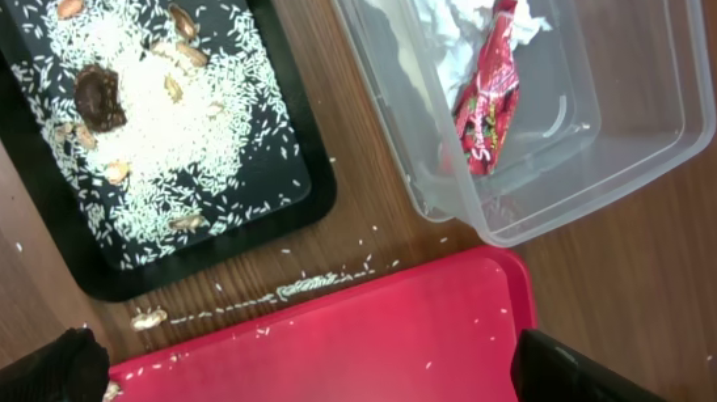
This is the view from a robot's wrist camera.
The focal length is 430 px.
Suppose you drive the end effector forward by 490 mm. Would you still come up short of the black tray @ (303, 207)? No
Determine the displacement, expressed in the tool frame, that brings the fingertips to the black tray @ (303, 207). It's 4 mm left, 81 mm down and 230 mm forward.
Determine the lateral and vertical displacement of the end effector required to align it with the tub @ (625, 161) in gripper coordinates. The in-plane displacement from the gripper axis to the tub @ (625, 161) amounts to 223 mm right and 33 mm down.
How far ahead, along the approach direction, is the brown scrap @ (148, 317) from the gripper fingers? It's 186 mm.
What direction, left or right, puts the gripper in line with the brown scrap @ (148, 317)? Left, I think.
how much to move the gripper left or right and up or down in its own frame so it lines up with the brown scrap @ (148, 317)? You'd move 125 mm left and 155 mm down.
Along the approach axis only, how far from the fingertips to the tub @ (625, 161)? 209 mm in the pointing direction.
